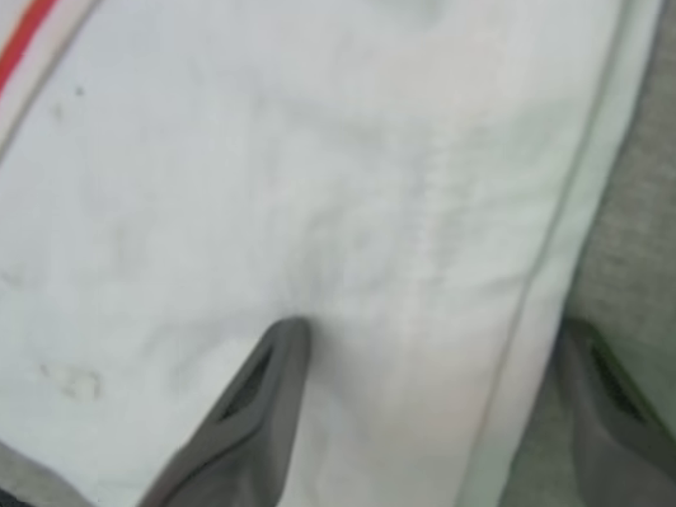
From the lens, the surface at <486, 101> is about 0.099 m away.
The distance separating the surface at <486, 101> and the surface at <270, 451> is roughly 0.063 m.
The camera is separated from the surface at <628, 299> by 0.105 m.
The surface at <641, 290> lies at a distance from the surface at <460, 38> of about 0.053 m.
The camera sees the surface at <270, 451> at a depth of 0.086 m.
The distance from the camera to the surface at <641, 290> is 0.103 m.
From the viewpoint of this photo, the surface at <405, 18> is 0.101 m away.
